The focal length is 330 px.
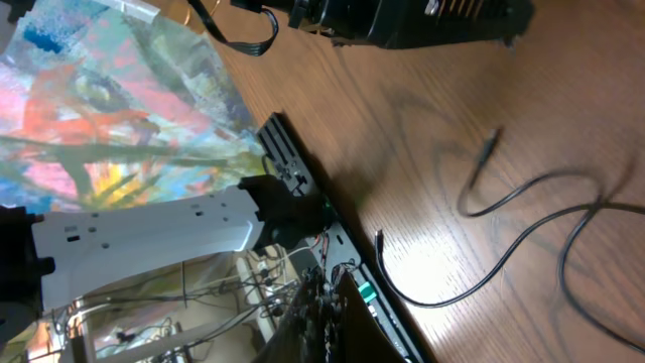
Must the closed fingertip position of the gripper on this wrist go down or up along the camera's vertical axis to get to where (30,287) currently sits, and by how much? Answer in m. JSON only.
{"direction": "down", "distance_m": 0.042}

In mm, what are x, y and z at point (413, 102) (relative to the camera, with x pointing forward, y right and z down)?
(440, 127, -104)

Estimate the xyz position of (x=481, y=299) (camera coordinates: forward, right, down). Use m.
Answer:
(0.379, 0.189, 0.140)

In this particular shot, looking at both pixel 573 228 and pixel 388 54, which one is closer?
pixel 573 228

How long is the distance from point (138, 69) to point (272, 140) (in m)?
0.46

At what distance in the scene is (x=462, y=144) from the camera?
399mm

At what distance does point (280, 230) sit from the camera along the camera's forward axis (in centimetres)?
40.1

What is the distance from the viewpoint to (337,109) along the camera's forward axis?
1.699 ft

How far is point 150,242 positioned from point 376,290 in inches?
11.33

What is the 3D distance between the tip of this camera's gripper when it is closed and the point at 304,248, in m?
0.41

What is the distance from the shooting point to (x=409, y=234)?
436mm

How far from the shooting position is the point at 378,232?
461 millimetres

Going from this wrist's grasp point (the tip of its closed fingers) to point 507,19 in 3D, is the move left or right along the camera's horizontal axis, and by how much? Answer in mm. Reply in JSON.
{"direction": "right", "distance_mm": 89}

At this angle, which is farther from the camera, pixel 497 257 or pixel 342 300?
pixel 497 257

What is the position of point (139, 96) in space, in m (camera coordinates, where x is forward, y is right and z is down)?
(0.851, -0.471, -0.219)

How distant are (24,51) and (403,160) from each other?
2.524 ft

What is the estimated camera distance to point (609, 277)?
31.0 cm

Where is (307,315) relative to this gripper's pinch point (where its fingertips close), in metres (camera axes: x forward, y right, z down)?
(-0.023, -0.002, -0.005)

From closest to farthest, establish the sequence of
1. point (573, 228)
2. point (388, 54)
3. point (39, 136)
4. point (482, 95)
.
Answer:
point (573, 228) < point (482, 95) < point (388, 54) < point (39, 136)

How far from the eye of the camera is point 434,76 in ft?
1.39

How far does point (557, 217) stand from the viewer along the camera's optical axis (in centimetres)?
33.7

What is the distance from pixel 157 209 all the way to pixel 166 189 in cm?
98.8

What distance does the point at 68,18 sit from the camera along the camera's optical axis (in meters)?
0.64

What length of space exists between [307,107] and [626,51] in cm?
39.8

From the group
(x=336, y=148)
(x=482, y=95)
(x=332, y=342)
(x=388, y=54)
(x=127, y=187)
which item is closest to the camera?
(x=332, y=342)

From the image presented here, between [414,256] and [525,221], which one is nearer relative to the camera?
[525,221]

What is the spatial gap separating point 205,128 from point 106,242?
841 mm
